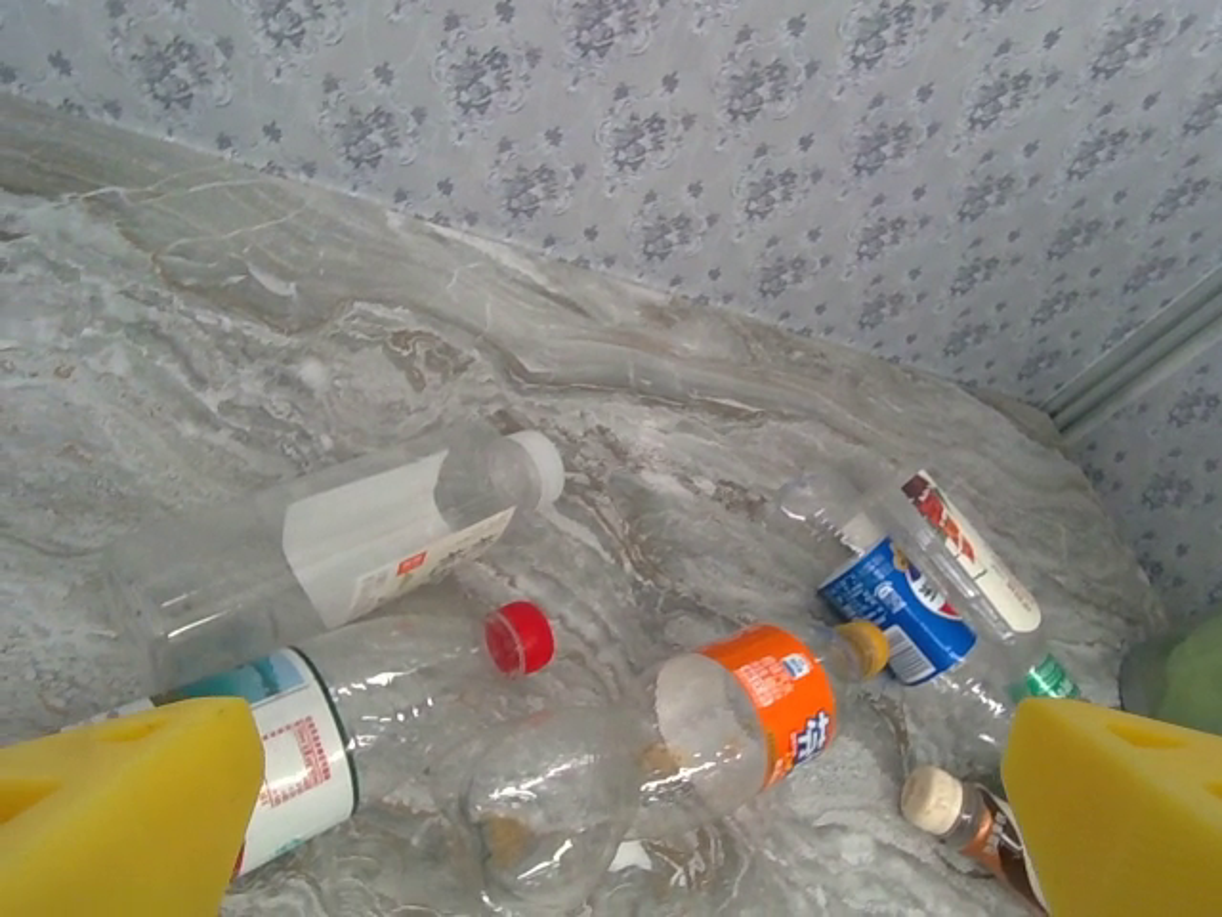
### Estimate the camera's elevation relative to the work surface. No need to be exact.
about 33 cm

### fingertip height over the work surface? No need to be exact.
about 24 cm

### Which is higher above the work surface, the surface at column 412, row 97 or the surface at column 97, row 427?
the surface at column 412, row 97

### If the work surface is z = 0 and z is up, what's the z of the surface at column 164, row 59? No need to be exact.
about 4 cm

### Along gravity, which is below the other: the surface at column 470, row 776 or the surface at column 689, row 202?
the surface at column 470, row 776

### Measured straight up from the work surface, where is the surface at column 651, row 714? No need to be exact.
about 5 cm

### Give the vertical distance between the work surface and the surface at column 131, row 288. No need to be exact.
about 0 cm

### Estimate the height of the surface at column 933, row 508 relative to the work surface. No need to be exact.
about 7 cm

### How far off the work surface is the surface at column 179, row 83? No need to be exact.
about 3 cm

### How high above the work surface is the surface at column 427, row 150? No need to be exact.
about 4 cm

